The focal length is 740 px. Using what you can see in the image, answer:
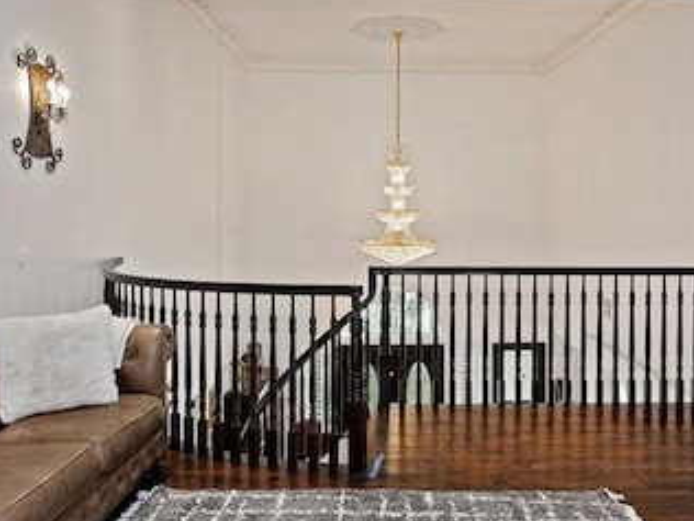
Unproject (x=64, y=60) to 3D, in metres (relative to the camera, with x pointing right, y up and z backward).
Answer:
(-1.85, 1.33, -4.94)

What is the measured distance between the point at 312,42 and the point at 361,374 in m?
5.17

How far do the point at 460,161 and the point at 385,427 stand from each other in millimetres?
5402

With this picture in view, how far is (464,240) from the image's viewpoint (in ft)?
32.0

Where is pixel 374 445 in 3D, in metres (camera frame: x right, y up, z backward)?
(0.18, -1.12, -4.63)

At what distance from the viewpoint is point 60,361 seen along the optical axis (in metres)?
3.70

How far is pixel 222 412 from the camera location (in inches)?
183

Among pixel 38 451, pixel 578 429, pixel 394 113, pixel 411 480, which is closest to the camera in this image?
pixel 38 451

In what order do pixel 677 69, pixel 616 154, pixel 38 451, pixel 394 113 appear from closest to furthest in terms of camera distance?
pixel 38 451 < pixel 677 69 < pixel 616 154 < pixel 394 113

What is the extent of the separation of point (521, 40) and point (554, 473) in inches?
215

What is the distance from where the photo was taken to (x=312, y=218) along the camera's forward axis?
9.76 metres

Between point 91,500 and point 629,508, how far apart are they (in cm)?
241

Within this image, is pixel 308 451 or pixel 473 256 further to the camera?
pixel 473 256

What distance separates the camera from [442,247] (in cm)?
978

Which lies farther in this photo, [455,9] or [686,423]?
[455,9]

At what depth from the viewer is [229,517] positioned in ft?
11.6

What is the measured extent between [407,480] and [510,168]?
636 cm

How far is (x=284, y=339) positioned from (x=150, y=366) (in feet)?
18.4

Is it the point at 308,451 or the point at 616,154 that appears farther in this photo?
the point at 616,154

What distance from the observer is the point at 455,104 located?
31.2 feet

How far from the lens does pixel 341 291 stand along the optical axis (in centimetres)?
414

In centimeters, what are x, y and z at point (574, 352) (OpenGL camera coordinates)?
(278, -111, -891)

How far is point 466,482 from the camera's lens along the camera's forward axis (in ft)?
12.9
